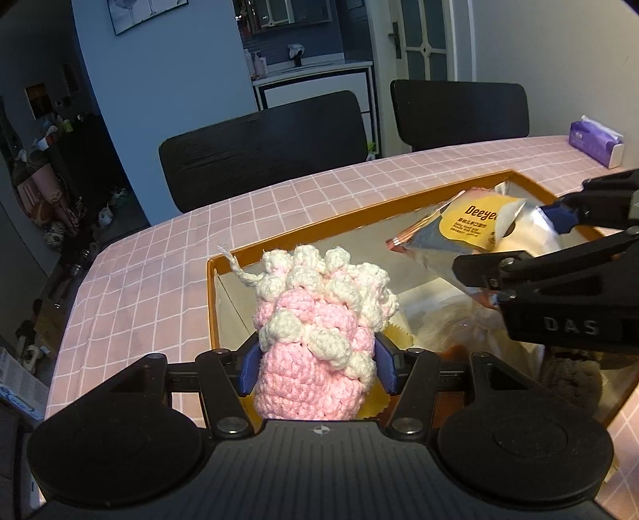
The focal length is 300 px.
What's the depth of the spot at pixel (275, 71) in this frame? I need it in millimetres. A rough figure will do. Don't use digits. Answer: one thousand seven hundred seventy-three millimetres
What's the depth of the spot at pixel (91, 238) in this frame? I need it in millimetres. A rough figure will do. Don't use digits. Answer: one thousand nine hundred fifty-eight millimetres
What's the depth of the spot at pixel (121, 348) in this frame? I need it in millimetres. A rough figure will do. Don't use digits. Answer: two hundred ninety millimetres
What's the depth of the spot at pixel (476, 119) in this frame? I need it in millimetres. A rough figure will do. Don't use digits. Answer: five hundred eighty-four millimetres
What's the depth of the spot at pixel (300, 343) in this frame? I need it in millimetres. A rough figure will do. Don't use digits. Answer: one hundred seventeen millimetres
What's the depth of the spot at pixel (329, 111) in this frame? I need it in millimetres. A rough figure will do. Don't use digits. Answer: five hundred twenty-six millimetres
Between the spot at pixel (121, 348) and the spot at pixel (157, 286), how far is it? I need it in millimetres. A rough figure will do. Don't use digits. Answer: one hundred one millimetres
